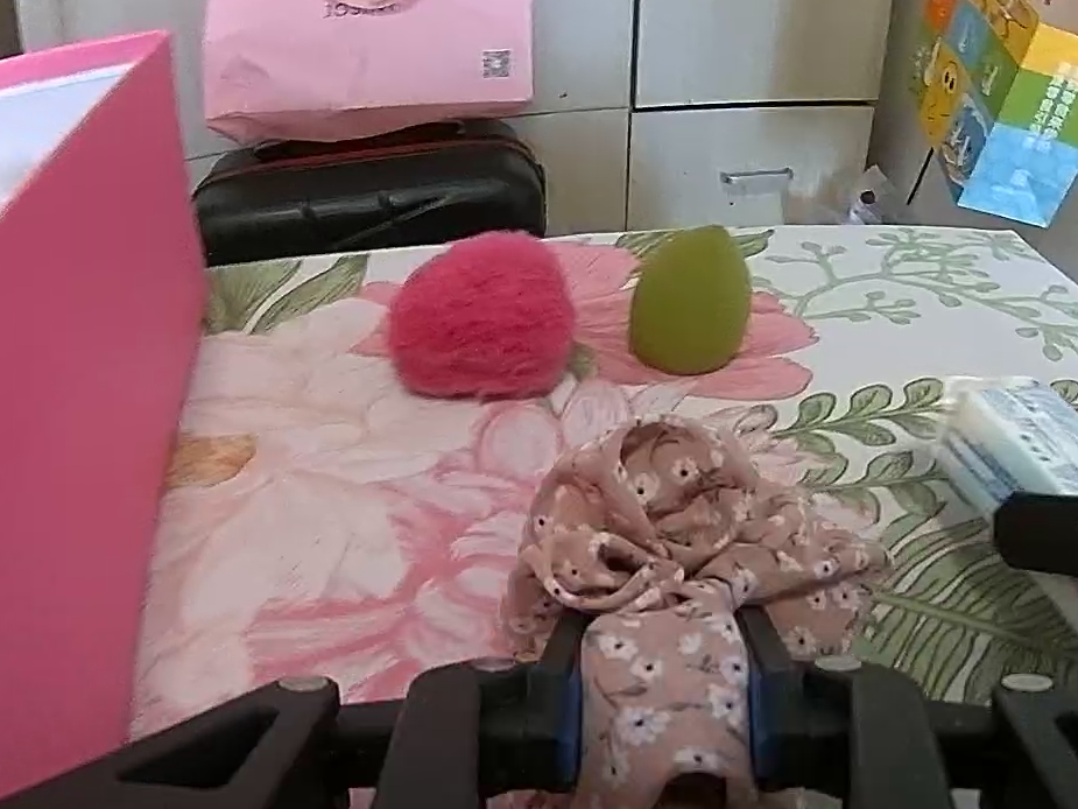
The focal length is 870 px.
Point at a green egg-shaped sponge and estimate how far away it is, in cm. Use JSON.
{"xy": [689, 296], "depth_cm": 28.3}
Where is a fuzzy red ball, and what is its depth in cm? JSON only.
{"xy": [479, 325], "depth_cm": 26.1}
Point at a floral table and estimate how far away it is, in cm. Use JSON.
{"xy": [998, 308], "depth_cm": 35.2}
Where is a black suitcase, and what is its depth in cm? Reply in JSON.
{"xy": [374, 191], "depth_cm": 73.9}
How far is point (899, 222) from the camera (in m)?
1.065
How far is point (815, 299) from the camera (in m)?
0.342
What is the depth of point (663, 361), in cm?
29.0
